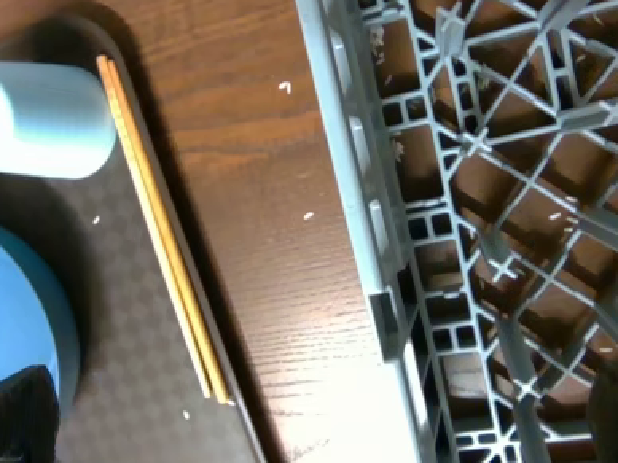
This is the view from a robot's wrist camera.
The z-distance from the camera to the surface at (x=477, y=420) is 12.3 inches.
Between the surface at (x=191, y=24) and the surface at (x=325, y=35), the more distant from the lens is the surface at (x=191, y=24).
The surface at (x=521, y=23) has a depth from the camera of 10.7 inches.
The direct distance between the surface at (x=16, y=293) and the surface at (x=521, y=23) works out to 15.3 inches.
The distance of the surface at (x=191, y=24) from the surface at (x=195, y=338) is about 8.2 inches.
